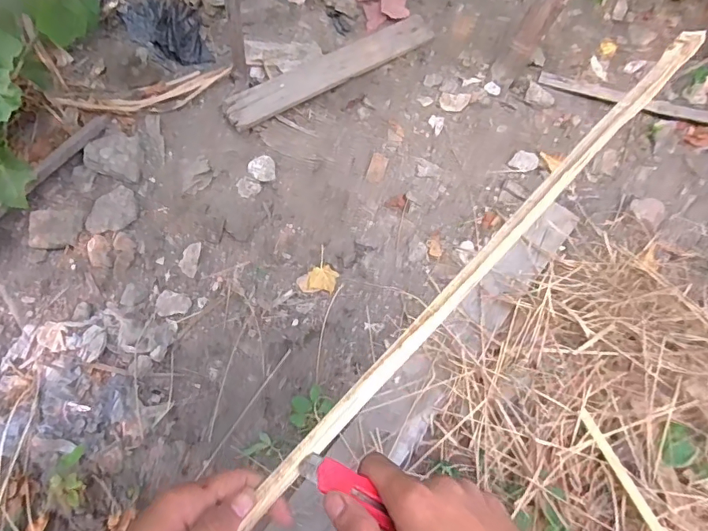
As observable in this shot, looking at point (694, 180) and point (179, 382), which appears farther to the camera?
point (694, 180)

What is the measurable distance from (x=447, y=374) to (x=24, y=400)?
763 millimetres

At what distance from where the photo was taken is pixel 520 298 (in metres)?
0.966

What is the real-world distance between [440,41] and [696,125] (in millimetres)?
643

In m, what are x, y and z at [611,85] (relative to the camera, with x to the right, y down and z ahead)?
(0.621, -0.437, 1.258)

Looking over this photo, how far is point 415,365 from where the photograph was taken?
88.3 centimetres

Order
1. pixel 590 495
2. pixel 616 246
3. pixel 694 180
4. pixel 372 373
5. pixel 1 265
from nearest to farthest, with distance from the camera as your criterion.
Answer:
pixel 372 373, pixel 590 495, pixel 1 265, pixel 616 246, pixel 694 180

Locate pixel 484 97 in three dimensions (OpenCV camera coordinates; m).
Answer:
(0.310, -0.408, 1.216)

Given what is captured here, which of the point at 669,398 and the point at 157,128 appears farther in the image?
the point at 157,128

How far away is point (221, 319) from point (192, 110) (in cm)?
53.1

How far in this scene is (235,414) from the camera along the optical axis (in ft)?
2.689

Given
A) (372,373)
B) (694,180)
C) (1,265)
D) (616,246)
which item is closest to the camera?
(372,373)

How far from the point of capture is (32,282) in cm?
90.5

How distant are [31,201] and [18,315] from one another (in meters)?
0.246

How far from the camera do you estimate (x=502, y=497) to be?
778 millimetres

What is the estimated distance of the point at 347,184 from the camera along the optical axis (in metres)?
1.069

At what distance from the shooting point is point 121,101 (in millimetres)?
1069

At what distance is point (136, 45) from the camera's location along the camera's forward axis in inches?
44.16

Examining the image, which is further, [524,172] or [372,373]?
[524,172]

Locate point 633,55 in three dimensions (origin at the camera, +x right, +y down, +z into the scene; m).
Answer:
(0.707, -0.535, 1.329)

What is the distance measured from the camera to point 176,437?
2.547 feet

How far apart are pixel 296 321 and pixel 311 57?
66.5 centimetres

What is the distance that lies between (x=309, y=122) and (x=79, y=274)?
2.054ft
